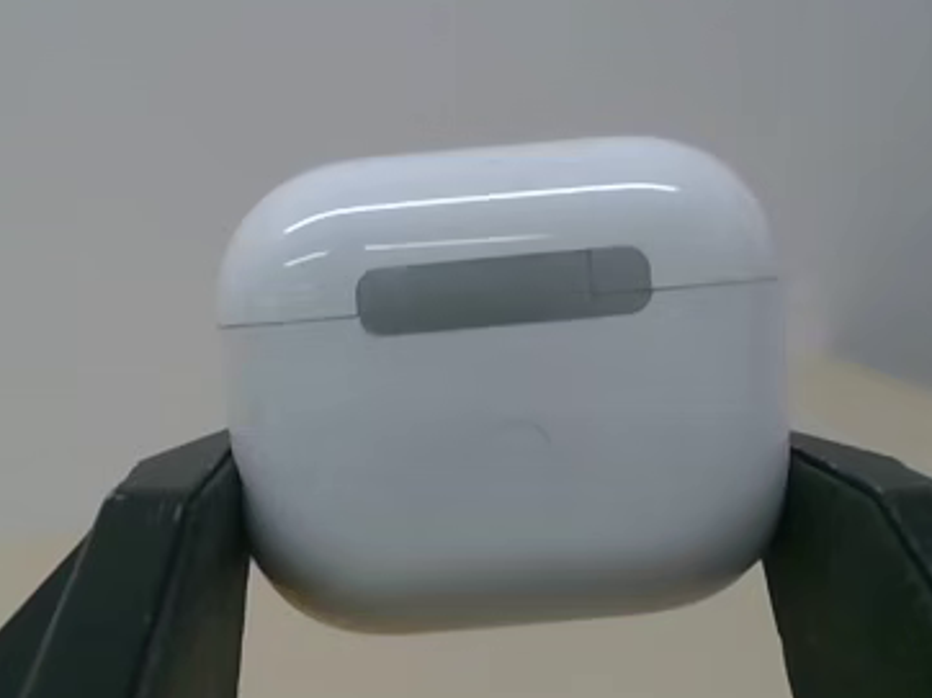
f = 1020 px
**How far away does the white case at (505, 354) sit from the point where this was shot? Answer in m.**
Approximately 0.085 meters

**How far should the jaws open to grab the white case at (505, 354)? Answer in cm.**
Approximately 4.8 centimeters

